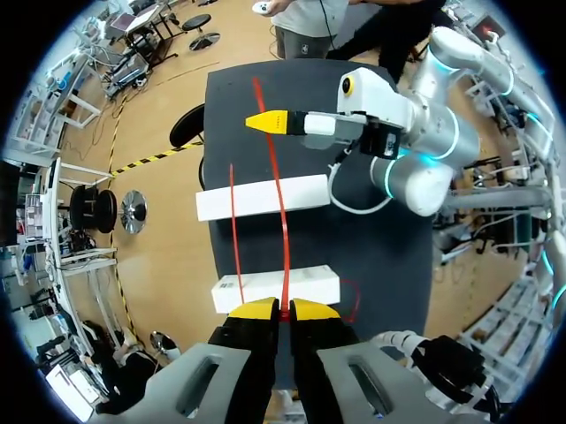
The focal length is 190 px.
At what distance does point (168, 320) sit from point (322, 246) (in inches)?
62.48

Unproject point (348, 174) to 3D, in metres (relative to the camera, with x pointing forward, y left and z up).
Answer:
(0.486, -0.169, 0.121)

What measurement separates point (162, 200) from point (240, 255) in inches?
45.79

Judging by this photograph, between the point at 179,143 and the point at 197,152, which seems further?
the point at 197,152

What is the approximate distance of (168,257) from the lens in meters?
1.23

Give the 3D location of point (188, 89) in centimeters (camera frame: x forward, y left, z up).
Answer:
(123.3, 89.6, 117.6)

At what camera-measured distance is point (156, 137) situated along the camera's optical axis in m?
1.23

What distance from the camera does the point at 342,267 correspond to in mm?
485

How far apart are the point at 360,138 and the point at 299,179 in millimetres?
165

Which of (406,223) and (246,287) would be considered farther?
(406,223)

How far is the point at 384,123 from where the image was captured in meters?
0.18

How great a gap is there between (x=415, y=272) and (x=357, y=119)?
1.795 feet

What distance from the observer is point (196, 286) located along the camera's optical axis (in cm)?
122.8

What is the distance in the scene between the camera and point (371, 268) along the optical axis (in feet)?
1.60

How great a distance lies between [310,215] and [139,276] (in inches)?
64.59

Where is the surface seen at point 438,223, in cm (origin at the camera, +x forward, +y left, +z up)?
(105.3, -111.4, -4.1)

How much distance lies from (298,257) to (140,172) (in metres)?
1.58

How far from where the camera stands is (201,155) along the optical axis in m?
1.24

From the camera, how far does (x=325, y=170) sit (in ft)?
1.59

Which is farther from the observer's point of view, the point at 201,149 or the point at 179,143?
the point at 201,149

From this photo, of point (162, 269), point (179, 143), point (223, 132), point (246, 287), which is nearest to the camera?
point (246, 287)

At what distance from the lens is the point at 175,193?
48.46 inches

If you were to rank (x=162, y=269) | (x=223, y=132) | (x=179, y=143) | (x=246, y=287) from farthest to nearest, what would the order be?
(x=162, y=269), (x=179, y=143), (x=223, y=132), (x=246, y=287)
